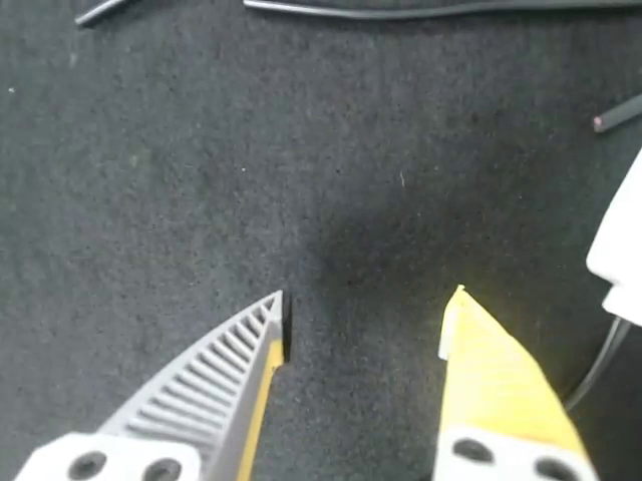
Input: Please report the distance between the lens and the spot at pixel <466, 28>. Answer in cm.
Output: 12.4 centimeters
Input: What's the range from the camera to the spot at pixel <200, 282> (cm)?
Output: 14.2 centimeters
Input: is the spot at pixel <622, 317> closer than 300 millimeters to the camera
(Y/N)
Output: Y
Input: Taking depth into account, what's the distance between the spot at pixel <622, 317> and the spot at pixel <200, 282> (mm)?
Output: 119 millimeters
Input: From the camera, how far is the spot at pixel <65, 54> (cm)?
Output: 13.6 centimeters
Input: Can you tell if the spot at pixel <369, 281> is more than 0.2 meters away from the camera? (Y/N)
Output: N
